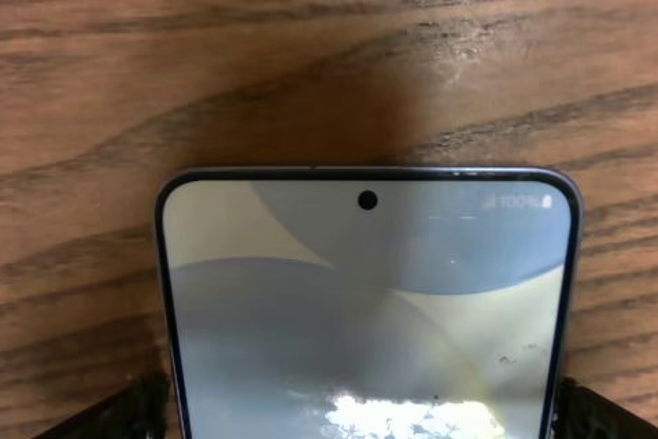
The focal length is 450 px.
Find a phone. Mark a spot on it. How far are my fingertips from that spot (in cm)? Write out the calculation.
Where the fingertips would meet: pixel (359, 405), depth ≈ 9.5 cm
Phone: pixel (368, 281), depth ≈ 8.8 cm
Forward = object depth - fingertip depth = 8.8 - 9.5 = -0.7 cm
Right of the fingertips ≈ 0.2 cm
Down from the fingertips ≈ -2.7 cm
Distance = √(forward² + right² + down²) = √((-0.7)² + 0.2² + (-2.7)²) = 2.8 cm
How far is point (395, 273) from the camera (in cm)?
8.8
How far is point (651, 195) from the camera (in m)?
0.086
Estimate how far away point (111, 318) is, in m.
0.091
